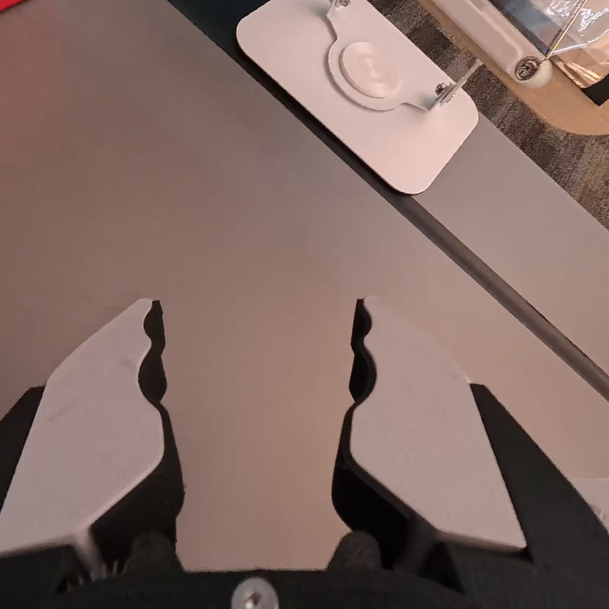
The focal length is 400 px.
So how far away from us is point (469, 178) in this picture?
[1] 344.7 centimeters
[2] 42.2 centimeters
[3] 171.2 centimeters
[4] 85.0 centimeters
2

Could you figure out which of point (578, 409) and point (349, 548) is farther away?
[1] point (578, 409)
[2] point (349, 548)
1

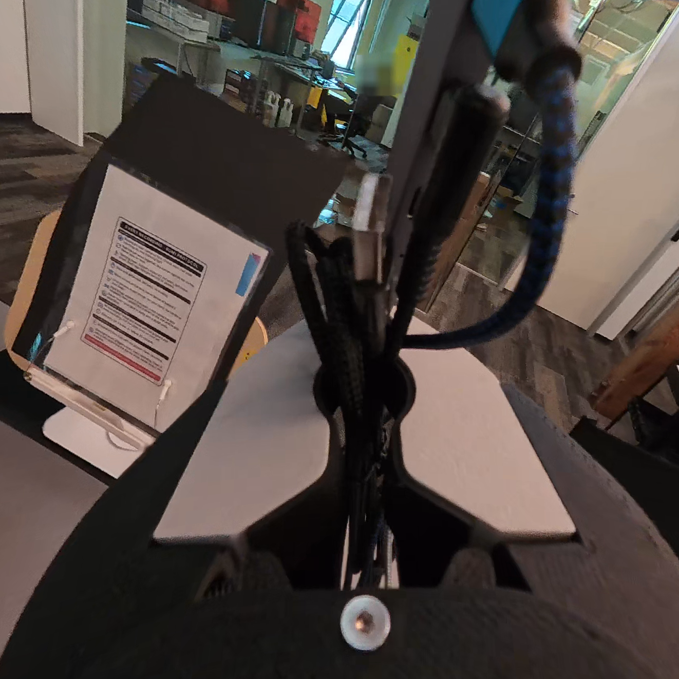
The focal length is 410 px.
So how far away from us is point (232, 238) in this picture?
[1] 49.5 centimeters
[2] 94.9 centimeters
1

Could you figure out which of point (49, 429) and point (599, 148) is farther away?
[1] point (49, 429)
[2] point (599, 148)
2

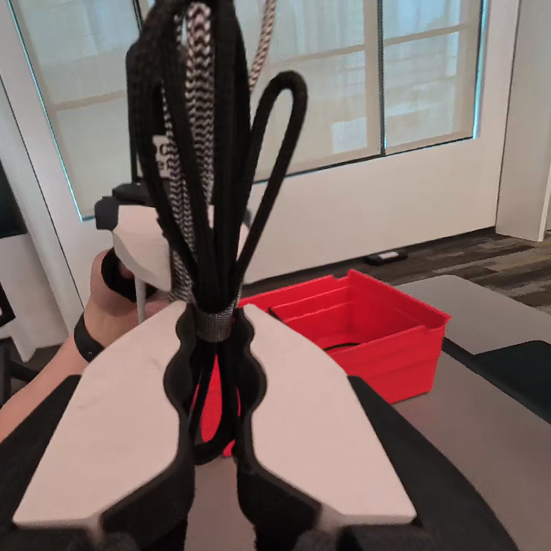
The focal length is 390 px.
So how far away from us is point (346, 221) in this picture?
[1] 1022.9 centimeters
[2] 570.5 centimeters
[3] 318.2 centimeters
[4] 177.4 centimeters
3

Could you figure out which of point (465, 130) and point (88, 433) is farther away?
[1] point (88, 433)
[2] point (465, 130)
2

